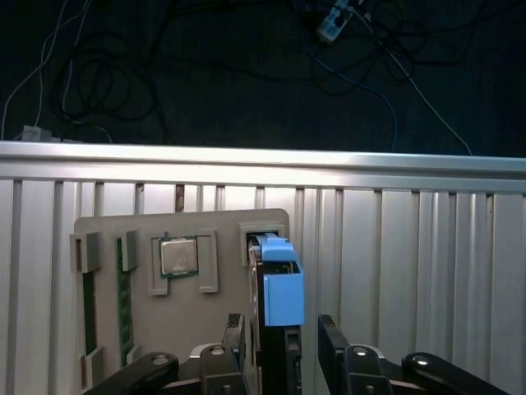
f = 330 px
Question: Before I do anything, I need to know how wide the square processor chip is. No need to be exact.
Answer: 3 cm.

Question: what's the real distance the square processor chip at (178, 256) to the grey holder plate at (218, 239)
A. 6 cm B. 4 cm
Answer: B. 4 cm

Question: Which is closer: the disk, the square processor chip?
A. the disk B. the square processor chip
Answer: A. the disk

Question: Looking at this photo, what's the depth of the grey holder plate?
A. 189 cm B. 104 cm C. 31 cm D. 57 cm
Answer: C. 31 cm

